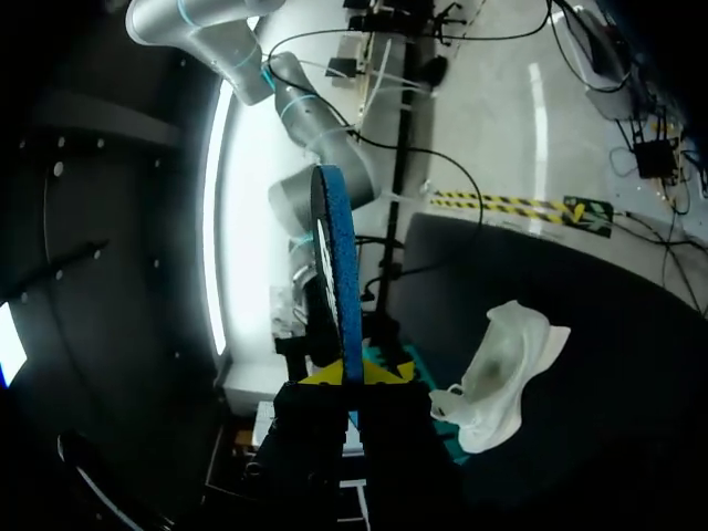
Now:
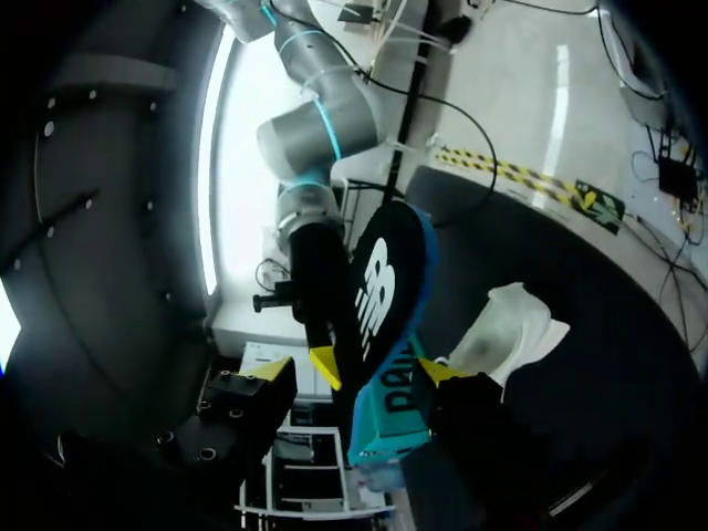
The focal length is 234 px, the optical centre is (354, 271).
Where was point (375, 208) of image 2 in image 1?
[377, 262]
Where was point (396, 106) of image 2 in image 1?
[387, 160]
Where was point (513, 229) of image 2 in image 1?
[505, 255]
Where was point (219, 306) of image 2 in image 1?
[229, 367]
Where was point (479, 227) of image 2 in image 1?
[475, 261]
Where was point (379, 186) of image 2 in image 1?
[380, 239]
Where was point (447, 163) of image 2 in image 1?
[441, 207]
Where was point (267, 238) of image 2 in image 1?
[273, 299]
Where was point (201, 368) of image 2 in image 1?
[213, 428]
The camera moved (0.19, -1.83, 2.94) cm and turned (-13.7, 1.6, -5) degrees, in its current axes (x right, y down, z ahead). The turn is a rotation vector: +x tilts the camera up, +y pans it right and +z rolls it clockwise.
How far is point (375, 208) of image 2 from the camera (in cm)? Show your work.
Match in image 1: (377, 262)
Lens distortion: small
Without the rotation = (377, 262) rotated by (13.7, -1.6, 5) degrees = (374, 206)
Shift in y = 206 − 208 = -2 px, too small to triangulate
Depth by eye ≈ 311.6 cm
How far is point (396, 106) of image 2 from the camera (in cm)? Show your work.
Match in image 1: (387, 160)
Lens distortion: too large to triangulate
Depth by eye ≈ 237.3 cm
